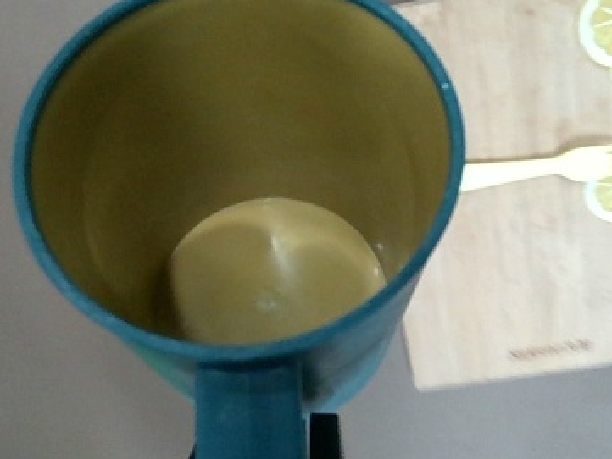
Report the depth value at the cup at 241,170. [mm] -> 187 millimetres
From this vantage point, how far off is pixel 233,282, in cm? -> 20.5 centimetres
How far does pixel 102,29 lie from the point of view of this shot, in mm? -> 126 millimetres
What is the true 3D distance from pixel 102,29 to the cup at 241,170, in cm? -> 6.8 centimetres
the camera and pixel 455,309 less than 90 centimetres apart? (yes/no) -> yes
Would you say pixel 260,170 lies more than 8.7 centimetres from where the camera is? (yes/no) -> yes
